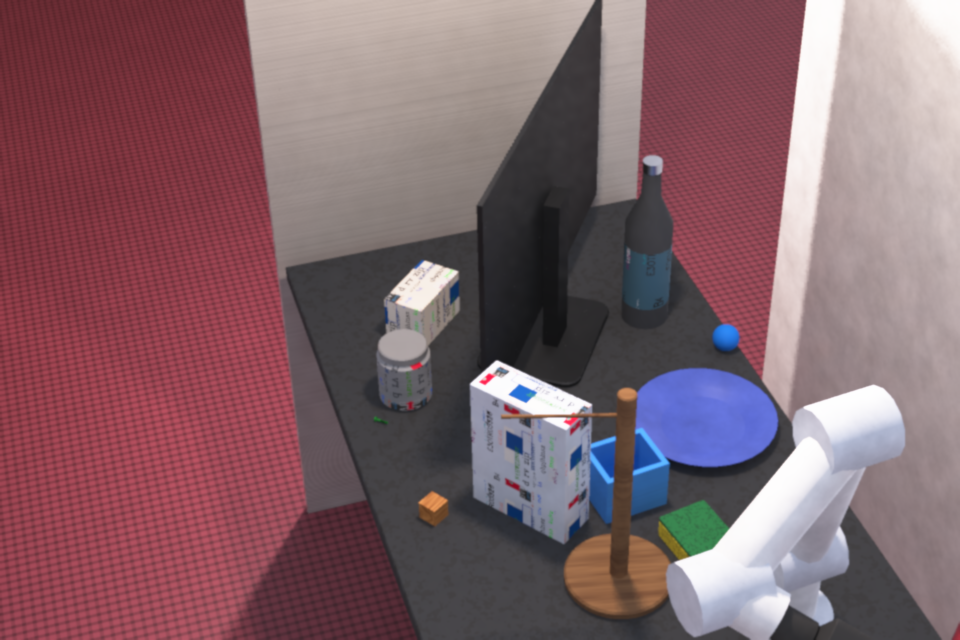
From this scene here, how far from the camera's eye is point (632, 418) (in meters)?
1.991

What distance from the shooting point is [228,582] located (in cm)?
302.6

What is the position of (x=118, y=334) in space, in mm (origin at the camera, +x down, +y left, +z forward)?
(33, 816, 3618)

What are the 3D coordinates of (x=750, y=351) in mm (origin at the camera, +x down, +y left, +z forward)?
(69, -595, 3526)

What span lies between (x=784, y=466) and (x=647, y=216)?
2.459 feet

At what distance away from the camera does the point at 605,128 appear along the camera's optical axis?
2.820m

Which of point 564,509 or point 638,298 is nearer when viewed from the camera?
point 564,509

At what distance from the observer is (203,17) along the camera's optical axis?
479.5 cm

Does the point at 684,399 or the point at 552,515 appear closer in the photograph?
the point at 552,515

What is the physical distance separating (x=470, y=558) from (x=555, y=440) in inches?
8.86

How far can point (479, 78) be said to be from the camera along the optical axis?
8.791 ft

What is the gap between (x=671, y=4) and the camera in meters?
4.800

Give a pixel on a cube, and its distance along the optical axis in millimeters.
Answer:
[433,508], 2260 millimeters

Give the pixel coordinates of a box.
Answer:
(530, 451)

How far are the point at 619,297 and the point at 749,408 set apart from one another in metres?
0.343

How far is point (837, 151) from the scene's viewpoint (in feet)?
9.111

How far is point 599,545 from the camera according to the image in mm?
2218

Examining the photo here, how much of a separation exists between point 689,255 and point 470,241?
1122 millimetres
